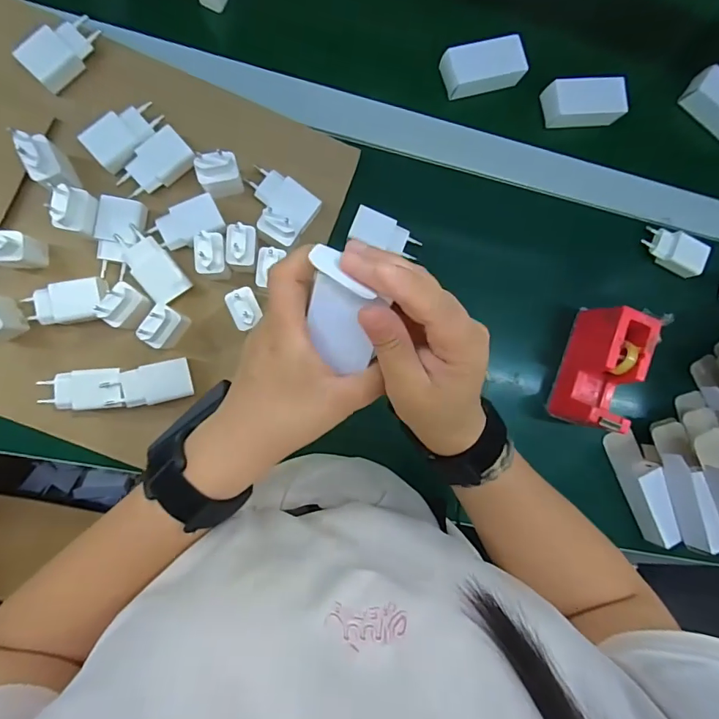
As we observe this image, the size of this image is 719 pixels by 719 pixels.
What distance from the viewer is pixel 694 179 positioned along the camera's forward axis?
2.148ft

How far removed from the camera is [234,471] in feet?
0.81

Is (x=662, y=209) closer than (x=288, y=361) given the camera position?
No

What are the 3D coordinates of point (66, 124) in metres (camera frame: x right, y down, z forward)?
(-0.300, -0.242, 0.448)

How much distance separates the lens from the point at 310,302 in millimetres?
242

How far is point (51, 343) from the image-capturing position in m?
0.44

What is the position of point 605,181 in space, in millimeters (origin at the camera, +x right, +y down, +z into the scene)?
(373, -273, 658)

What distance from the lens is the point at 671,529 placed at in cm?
50.8

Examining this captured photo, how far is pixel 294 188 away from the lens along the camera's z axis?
45.6cm

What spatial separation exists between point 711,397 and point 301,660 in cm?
58.5

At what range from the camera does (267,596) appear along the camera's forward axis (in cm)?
20.3

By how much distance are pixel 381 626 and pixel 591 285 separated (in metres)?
0.61

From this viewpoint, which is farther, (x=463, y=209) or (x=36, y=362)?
(x=463, y=209)

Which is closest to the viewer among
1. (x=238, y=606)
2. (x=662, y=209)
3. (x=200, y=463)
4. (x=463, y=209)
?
(x=238, y=606)

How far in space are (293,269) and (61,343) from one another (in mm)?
340

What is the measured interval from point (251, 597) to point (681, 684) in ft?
0.69

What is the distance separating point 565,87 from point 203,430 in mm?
555

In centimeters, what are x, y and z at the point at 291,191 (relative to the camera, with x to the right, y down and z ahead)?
(-7.2, -17.7, 45.6)

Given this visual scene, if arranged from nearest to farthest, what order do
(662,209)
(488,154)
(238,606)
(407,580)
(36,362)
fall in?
(238,606) < (407,580) < (36,362) < (662,209) < (488,154)

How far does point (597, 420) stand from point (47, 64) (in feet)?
2.11

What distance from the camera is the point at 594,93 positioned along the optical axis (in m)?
0.52

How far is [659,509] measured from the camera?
50.7cm

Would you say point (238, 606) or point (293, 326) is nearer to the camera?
point (238, 606)
